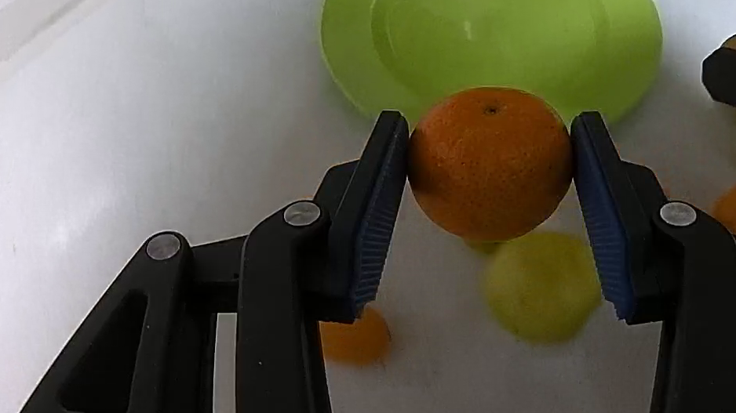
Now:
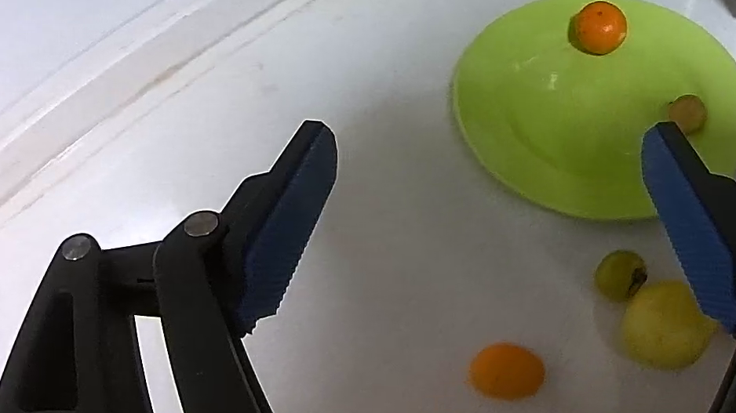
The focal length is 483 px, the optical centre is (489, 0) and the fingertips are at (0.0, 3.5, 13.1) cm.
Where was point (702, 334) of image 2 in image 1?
[580, 305]
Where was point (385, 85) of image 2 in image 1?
[270, 16]
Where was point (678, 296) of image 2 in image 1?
[549, 255]
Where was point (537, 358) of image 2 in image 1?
[381, 316]
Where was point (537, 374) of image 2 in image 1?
[382, 335]
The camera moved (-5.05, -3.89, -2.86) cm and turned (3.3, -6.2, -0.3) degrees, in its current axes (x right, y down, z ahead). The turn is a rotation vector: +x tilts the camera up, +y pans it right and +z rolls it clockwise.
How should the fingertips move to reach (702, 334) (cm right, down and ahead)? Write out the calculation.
In image 1: (580, 305)
Lens distortion: too large to triangulate
Depth by eye ≈ 17.0 cm
Right of the camera ≈ 10.0 cm
Down from the camera ≈ 15.7 cm
Offset = (right, down, depth) − fingertips = (10.0, 15.7, 17.0) − (0.0, 3.5, 13.1) = (10.0, 12.2, 3.9) cm
Between the fingers? no
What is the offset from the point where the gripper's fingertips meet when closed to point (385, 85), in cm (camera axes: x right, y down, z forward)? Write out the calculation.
In image 1: (270, 16)
Lens distortion: too large to triangulate
Depth by eye ≈ 37.1 cm
Right of the camera ≈ -8.2 cm
Down from the camera ≈ 6.8 cm
Offset = (right, down, depth) − fingertips = (-8.2, 6.8, 37.1) − (0.0, 3.5, 13.1) = (-8.2, 3.3, 24.0) cm
Between the fingers? no
